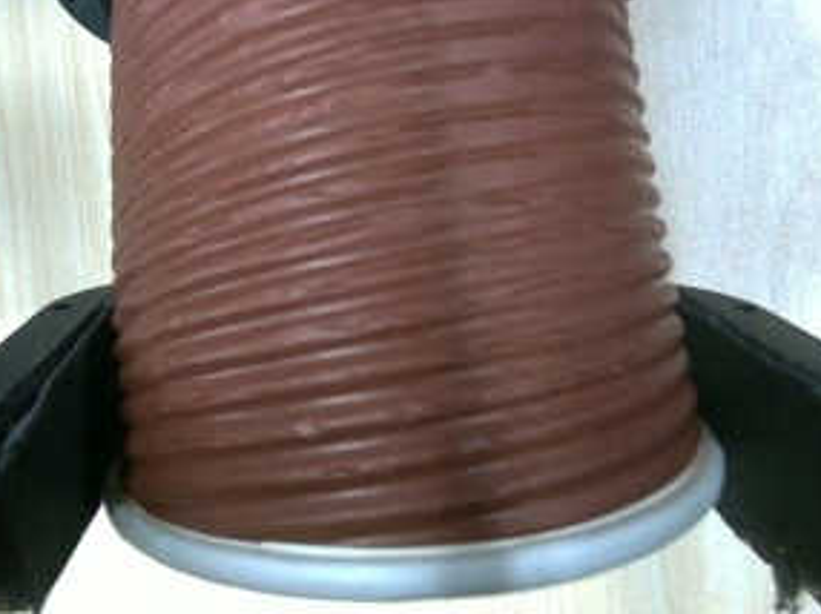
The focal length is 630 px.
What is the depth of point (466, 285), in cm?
6.1
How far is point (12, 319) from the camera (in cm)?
21.1
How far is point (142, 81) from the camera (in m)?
0.07
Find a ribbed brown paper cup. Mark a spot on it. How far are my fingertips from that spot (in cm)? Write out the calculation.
Where the fingertips would meet: at (394, 311), depth: about 11.4 cm
Ribbed brown paper cup: at (400, 256), depth: about 6.1 cm
Forward = object depth - fingertip depth = 6.1 - 11.4 = -5.3 cm
Right of the fingertips: about -0.4 cm
Down from the fingertips: about -0.9 cm
Distance = sqrt(forward^2 + right^2 + down^2) = sqrt((-5.3)^2 + (-0.4)^2 + (-0.9)^2) = 5.4 cm
